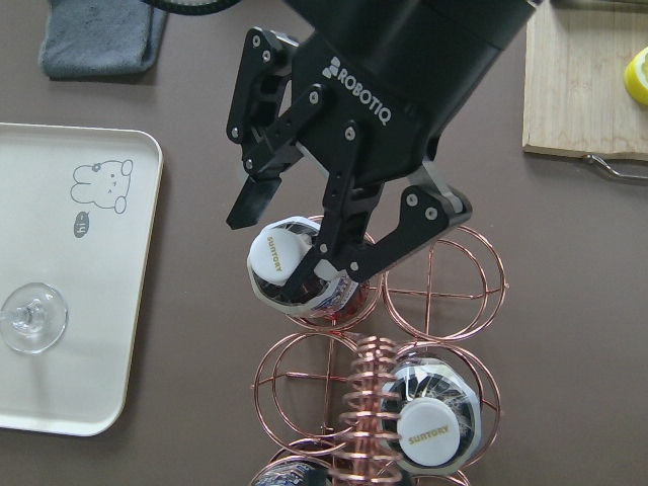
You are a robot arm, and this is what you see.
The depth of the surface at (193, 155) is 50 centimetres.
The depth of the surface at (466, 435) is 29 centimetres.
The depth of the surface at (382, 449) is 30 centimetres.
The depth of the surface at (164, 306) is 47 centimetres.
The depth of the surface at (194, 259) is 48 centimetres.
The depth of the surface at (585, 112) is 48 centimetres.
